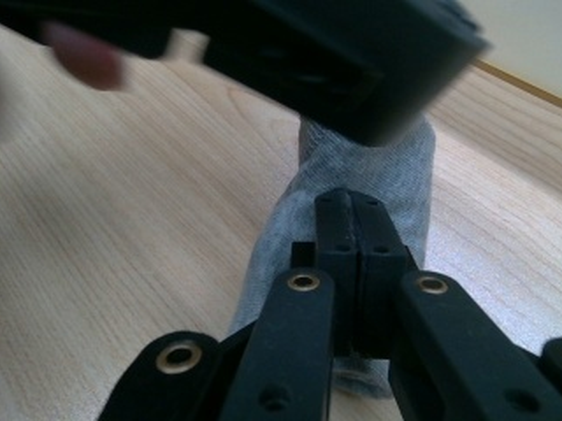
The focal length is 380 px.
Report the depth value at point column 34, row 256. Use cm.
14.2 centimetres
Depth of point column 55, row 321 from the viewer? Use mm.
128 millimetres
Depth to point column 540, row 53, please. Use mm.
138 millimetres
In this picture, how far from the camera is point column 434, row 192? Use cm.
13.5 centimetres
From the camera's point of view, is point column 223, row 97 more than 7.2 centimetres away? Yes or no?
yes
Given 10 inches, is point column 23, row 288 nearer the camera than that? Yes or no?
yes
